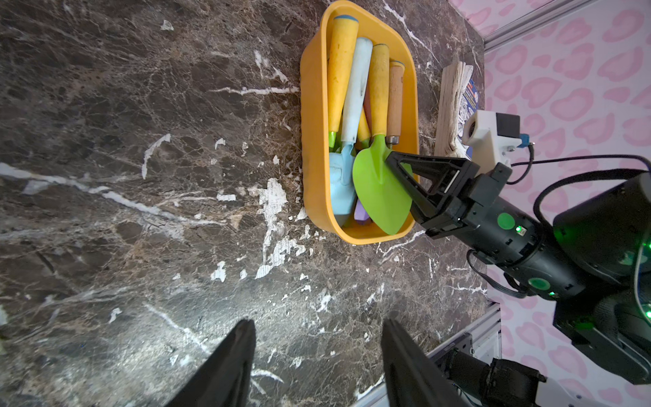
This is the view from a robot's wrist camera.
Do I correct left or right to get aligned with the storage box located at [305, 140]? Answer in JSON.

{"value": "left"}

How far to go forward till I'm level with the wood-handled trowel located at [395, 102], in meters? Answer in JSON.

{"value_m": 0.242}

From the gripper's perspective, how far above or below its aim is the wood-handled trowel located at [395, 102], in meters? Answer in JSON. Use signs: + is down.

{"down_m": -0.065}

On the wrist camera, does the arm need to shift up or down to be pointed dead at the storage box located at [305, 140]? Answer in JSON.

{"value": "up"}

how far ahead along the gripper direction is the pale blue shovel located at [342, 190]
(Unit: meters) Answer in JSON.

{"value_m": 0.181}

